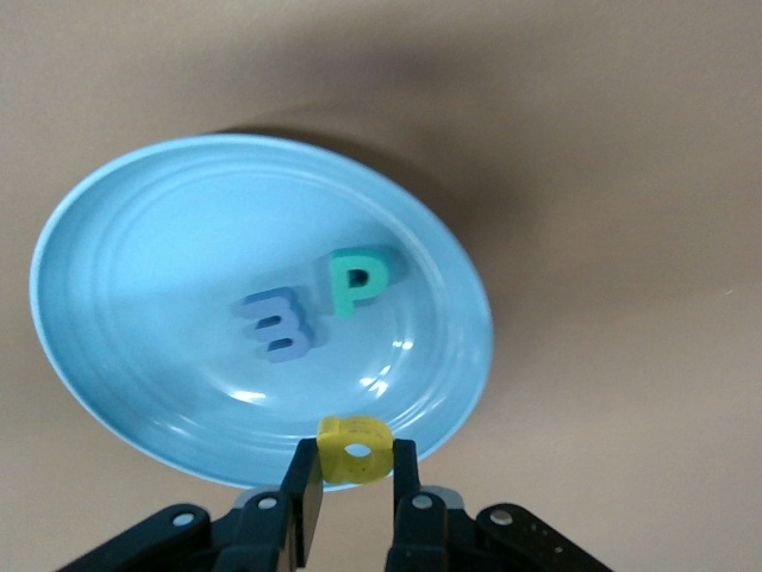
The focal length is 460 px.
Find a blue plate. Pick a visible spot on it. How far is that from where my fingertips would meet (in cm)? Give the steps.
Where the fingertips would meet: pixel (355, 465), depth: about 16.4 cm
Blue plate: pixel (239, 288), depth: about 21.0 cm
Forward = object depth - fingertip depth = 21.0 - 16.4 = 4.6 cm
Right of the fingertips: about -5.6 cm
Down from the fingertips: about -6.3 cm
Total distance = sqrt(forward^2 + right^2 + down^2) = sqrt(4.6^2 + (-5.6)^2 + (-6.3)^2) = 9.6 cm
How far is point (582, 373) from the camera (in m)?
0.244
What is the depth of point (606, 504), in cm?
30.6
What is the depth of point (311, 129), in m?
0.176
